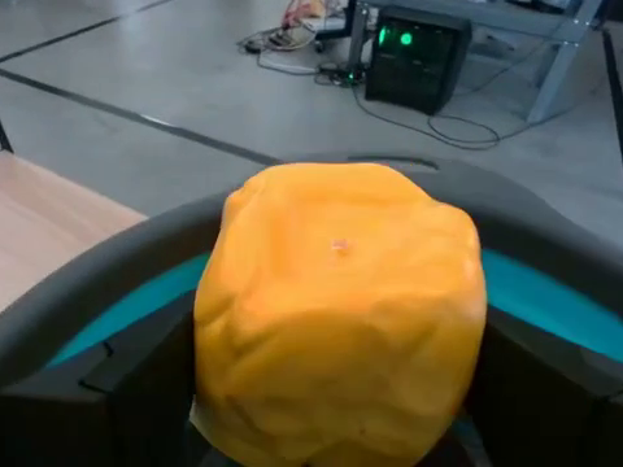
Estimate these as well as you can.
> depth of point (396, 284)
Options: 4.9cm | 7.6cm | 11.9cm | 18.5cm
7.6cm
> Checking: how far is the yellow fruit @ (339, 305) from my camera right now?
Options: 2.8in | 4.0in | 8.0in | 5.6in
2.8in
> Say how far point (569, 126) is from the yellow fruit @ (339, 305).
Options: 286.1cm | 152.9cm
286.1cm
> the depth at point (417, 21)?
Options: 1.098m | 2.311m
2.311m
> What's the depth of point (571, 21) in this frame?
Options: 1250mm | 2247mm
2247mm
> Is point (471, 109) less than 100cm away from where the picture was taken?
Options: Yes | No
No
